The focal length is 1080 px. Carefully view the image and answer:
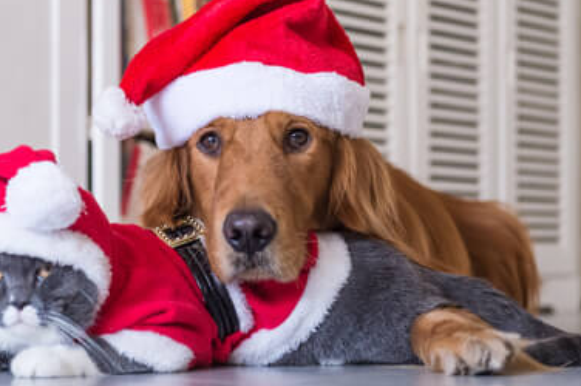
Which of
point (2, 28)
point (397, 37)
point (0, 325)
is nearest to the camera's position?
point (0, 325)

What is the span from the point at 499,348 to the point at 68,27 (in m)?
1.59

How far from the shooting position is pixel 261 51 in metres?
1.55

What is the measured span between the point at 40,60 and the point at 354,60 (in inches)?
44.6

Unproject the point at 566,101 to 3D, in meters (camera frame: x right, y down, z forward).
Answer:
(0.98, -0.33, 3.90)

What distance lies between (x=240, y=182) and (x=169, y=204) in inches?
9.6

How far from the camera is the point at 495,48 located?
3.62 m

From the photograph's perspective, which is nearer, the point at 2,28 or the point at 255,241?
the point at 255,241

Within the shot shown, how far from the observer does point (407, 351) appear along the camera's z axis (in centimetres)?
148

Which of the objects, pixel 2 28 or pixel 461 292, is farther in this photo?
pixel 2 28

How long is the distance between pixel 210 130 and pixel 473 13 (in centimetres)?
217

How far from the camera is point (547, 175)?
3.86 metres

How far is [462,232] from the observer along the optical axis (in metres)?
2.22

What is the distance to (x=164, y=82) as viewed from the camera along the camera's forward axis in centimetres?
162

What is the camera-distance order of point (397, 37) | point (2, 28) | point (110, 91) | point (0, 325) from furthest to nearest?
point (397, 37)
point (2, 28)
point (110, 91)
point (0, 325)

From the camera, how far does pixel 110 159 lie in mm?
2566

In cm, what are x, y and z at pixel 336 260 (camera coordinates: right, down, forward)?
(6, 9, 149)

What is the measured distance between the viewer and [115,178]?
8.44ft

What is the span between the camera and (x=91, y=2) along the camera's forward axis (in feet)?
8.63

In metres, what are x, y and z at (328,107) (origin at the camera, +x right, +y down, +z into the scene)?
(0.05, -0.12, 1.55)

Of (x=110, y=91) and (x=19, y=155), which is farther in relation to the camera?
(x=110, y=91)

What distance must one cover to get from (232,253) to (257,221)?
0.05 m

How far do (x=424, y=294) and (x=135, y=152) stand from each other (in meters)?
1.32
